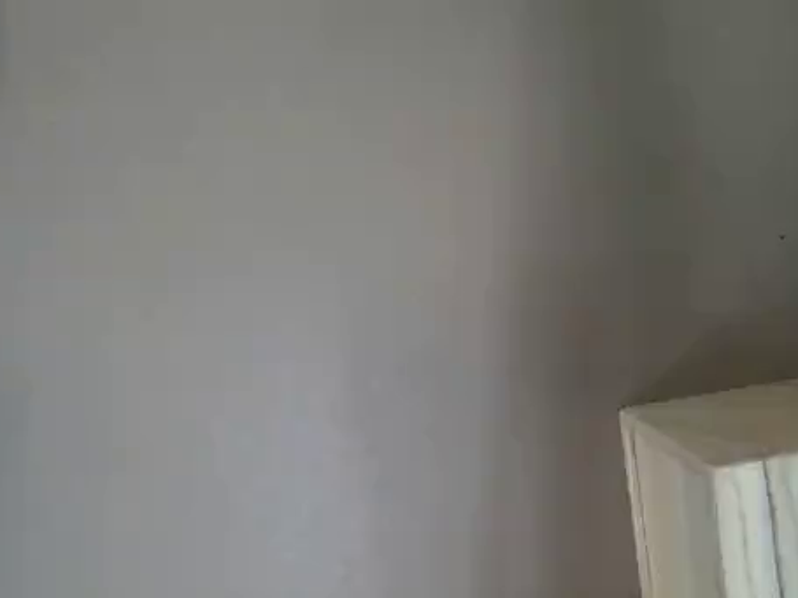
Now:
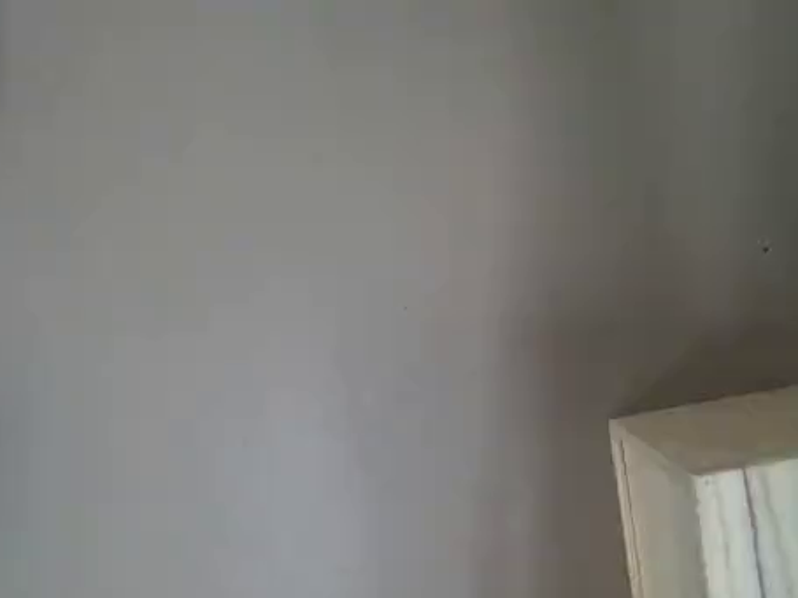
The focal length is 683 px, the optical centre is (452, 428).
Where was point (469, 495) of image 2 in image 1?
[476, 486]
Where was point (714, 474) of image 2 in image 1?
[733, 466]
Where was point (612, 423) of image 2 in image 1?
[623, 413]
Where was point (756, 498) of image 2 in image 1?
[776, 491]
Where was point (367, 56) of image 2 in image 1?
[375, 35]
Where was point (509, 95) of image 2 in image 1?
[521, 77]
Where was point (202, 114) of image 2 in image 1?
[206, 94]
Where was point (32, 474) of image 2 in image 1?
[31, 462]
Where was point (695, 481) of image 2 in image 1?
[713, 473]
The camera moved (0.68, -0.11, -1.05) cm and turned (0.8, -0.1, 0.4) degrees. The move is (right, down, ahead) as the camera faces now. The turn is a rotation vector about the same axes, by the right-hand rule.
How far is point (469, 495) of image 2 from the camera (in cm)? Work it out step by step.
In image 1: (476, 486)
Lens distortion: small
Without the rotation = (476, 486) rotated by (-0.8, 0.1, -0.4) degrees = (478, 495)
Shift in x = 478 − 469 = 9 px, too small to triangulate
Depth by eye ≈ 58.6 cm
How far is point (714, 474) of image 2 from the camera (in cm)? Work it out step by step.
In image 1: (733, 466)
Lens distortion: small
Without the rotation = (733, 466) rotated by (-0.8, 0.1, -0.4) degrees = (735, 474)
Shift in x = 735 − 714 = 21 px
Pixels from centre = 735 − 452 = 283 px
Depth = (focal length × move right − pixels from centre × move ahead) ÷ shift = (683 × 0.68 − 283 × (-1.05)) ÷ 21 = (464.44 − (-297.15)) ÷ 21 = 761.59 ÷ 21 = 36.3 cm
